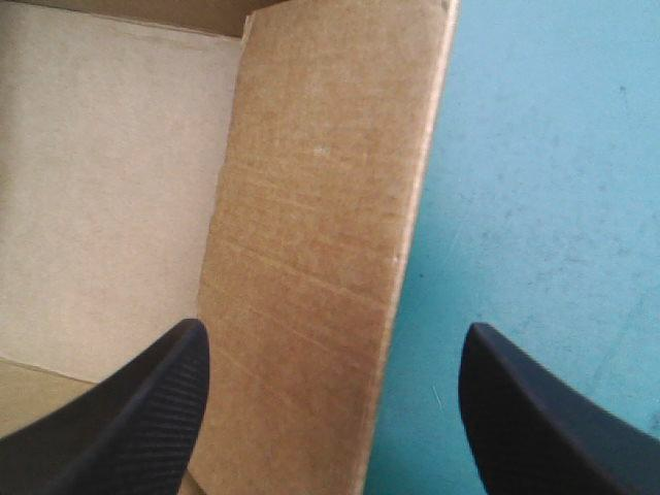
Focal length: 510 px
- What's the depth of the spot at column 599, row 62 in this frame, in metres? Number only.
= 0.224
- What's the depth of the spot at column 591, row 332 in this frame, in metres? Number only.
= 0.229
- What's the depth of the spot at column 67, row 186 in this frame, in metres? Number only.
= 0.256
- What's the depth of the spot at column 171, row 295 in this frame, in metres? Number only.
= 0.252
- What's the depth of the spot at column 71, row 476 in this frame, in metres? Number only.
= 0.061
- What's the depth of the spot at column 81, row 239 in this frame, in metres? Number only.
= 0.256
